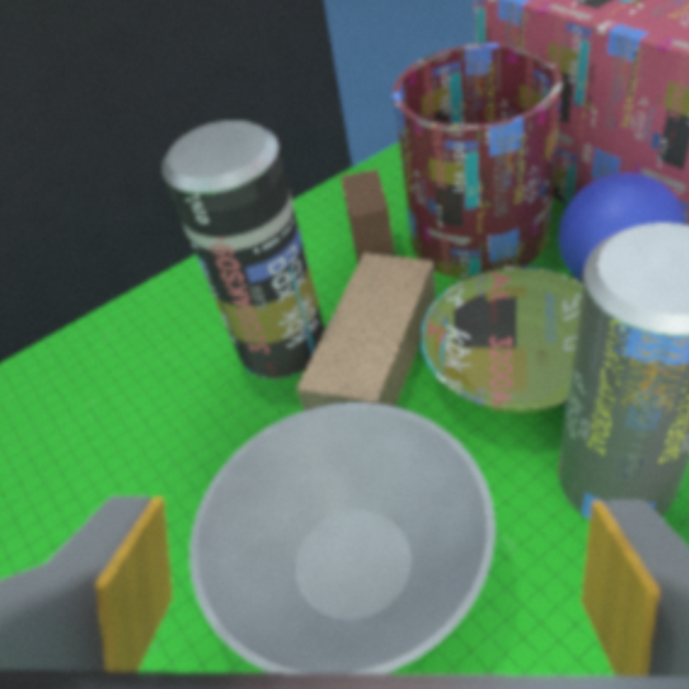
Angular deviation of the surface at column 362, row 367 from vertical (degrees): 90
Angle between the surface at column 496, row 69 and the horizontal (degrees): 90
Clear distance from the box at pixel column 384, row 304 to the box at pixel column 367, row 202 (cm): 0.6
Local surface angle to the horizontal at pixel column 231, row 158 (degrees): 1
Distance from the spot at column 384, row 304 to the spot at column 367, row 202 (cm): 6.6
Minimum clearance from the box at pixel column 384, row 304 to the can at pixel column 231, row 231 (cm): 0.9
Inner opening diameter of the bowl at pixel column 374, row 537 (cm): 12.0
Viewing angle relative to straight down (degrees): 44
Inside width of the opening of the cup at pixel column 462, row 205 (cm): 8.4
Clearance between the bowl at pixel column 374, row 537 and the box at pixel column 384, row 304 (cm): 1.1
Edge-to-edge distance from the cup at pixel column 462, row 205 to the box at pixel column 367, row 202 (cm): 1.4
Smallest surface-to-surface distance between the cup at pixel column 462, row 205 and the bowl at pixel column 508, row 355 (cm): 2.5
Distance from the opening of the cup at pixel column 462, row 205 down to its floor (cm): 10.1
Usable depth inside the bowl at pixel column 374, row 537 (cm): 3.6
